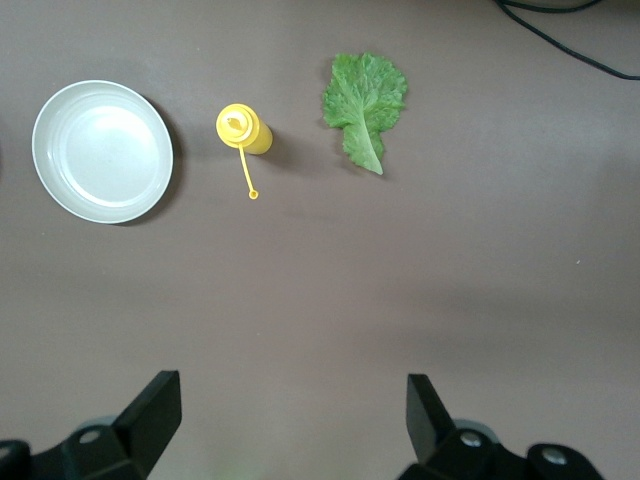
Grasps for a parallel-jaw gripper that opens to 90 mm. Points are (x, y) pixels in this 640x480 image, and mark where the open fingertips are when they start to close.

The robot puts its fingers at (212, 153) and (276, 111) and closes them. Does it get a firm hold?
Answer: Yes

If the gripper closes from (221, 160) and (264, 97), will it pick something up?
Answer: Yes

